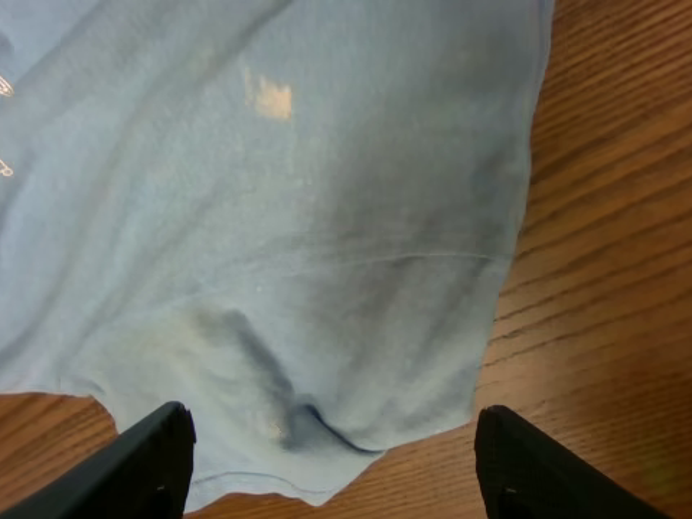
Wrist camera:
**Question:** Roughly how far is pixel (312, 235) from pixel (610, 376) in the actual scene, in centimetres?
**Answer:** 13.5 cm

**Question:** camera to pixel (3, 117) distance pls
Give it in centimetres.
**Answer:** 18.4 cm

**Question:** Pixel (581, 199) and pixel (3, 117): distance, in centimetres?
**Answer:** 22.6 cm

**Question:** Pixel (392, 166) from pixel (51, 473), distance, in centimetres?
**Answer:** 26.7 cm

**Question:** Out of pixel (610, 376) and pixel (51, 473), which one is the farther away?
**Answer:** Pixel (51, 473)

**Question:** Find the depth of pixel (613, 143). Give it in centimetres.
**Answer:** 15.8 cm

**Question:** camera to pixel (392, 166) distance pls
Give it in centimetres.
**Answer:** 17.1 cm

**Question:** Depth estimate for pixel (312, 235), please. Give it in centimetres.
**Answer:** 18.6 cm

